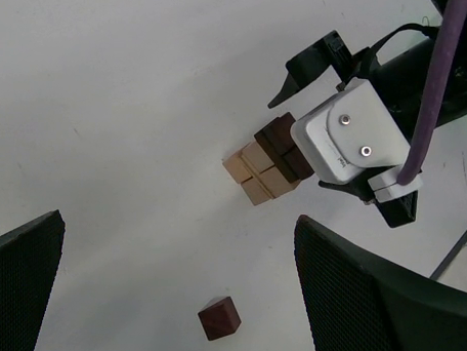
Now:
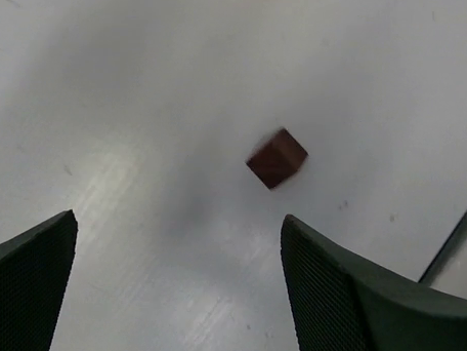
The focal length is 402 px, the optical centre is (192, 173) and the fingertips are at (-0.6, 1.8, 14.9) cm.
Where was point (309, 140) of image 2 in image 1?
[245, 312]
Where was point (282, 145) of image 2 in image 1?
[228, 308]
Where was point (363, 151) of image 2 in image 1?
[276, 332]
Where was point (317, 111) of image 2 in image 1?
[255, 293]
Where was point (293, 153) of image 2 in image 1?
[234, 317]
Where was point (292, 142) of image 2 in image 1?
[234, 309]
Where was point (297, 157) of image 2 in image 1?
[236, 321]
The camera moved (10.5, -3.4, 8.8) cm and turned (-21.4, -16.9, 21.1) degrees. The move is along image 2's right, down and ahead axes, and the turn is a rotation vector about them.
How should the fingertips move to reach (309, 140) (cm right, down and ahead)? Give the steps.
Match in image 1: (245, 312)
Lens distortion: small
Without the rotation = (245, 312) rotated by (21.4, 16.9, -21.1) degrees = (390, 112)
Parallax in x = 390 - 309 = 81 px
Pixels from centre = 390 - 192 = 198 px
Depth = (focal length × move right - pixels from centre × move ahead) / parallax = (402 × 10.5 - 198 × 8.8) / 81 = (4221 - 1742.4) / 81 = 2478.6 / 81 = 30.6 cm
Right of the camera = (x - centre x) × depth / focal length = (309 - 192) × 30.6 / 402 = 8.9 cm
Down from the camera = (y - centre y) × depth / focal length = (140 - 173) × 30.6 / 402 = -2.5 cm
From the fingertips = (right, down, depth) - fingertips = (8.9, -2.5, 30.6) - (-0.6, 1.8, 14.9) = (9.5, -4.3, 15.7) cm
Would closing now pinch that exact spot? no
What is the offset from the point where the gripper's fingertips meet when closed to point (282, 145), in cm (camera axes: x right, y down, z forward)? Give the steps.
Match in image 1: (228, 308)
Lens distortion: small
Without the rotation = (228, 308) rotated by (21.4, 16.9, -21.1) degrees = (370, 115)
Parallax in x = 370 - 282 = 88 px
Pixels from centre = 370 - 192 = 178 px
Depth = (focal length × move right - pixels from centre × move ahead) / parallax = (402 × 10.5 - 178 × 8.8) / 88 = (4221 - 1566.4) / 88 = 2654.6 / 88 = 30.2 cm
Right of the camera = (x - centre x) × depth / focal length = (282 - 192) × 30.2 / 402 = 6.8 cm
Down from the camera = (y - centre y) × depth / focal length = (145 - 173) × 30.2 / 402 = -2.1 cm
From the fingertips = (right, down, depth) - fingertips = (6.8, -2.1, 30.2) - (-0.6, 1.8, 14.9) = (7.4, -3.9, 15.3) cm
Would closing now pinch that exact spot? no
